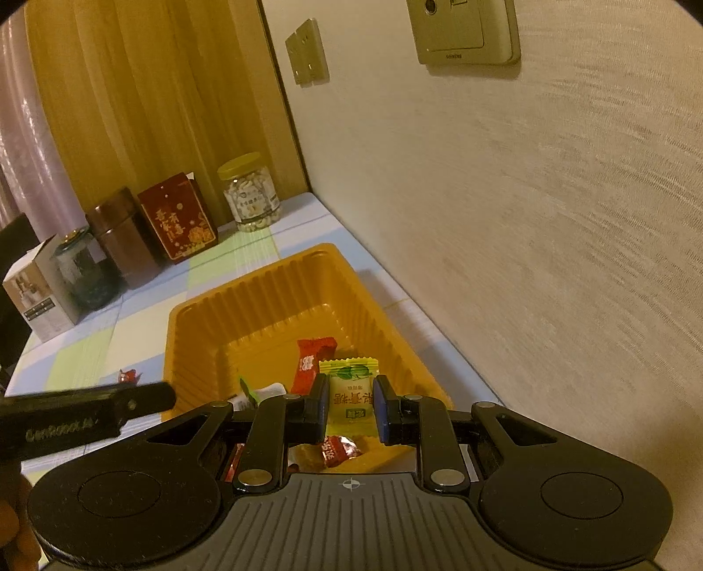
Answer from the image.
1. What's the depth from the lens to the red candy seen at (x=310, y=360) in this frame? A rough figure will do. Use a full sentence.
The camera sees the red candy seen at (x=310, y=360) at a depth of 29 centimetres.
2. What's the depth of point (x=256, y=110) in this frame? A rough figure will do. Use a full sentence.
The camera sees point (x=256, y=110) at a depth of 57 centimetres.
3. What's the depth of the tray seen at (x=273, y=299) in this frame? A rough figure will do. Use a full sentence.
The camera sees the tray seen at (x=273, y=299) at a depth of 38 centimetres.
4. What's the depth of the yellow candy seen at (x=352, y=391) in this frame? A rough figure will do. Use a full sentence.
The camera sees the yellow candy seen at (x=352, y=391) at a depth of 13 centimetres.
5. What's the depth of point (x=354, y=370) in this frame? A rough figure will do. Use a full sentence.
The camera sees point (x=354, y=370) at a depth of 14 centimetres.
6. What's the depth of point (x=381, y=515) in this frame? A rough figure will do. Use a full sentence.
The camera sees point (x=381, y=515) at a depth of 5 centimetres.
